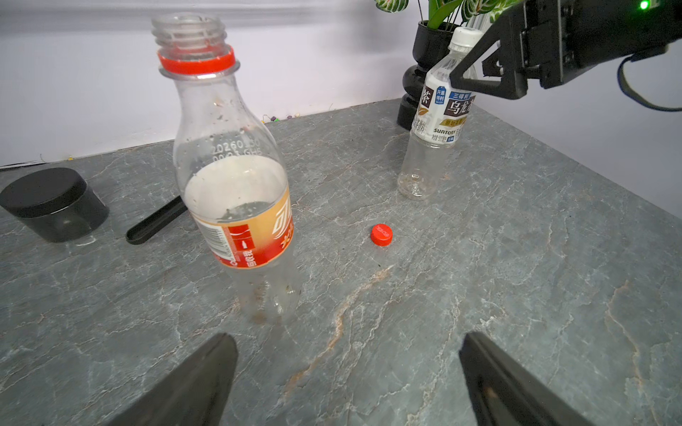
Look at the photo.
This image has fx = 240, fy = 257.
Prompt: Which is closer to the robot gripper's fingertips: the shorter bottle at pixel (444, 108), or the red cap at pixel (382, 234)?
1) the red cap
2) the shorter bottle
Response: 1

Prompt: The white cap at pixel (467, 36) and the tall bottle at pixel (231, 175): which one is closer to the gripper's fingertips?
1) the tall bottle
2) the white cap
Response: 1

